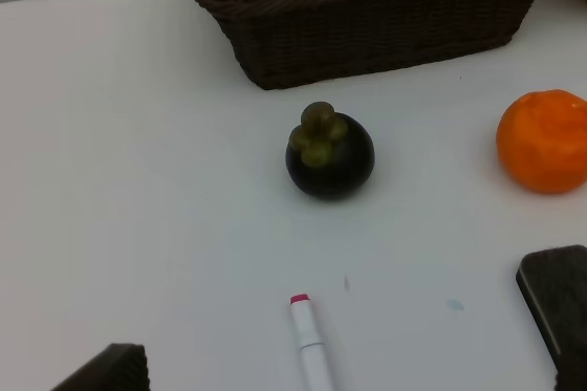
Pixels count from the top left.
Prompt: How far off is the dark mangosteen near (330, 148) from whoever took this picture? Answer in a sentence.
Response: The dark mangosteen near (330, 148) appears at a camera distance of 40.4 centimetres.

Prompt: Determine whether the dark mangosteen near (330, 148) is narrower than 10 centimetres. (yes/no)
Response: yes

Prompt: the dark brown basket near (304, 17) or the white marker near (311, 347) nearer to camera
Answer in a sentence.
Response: Weighing the dark brown basket near (304, 17) against the white marker near (311, 347) for camera distance, the nearer is the white marker.

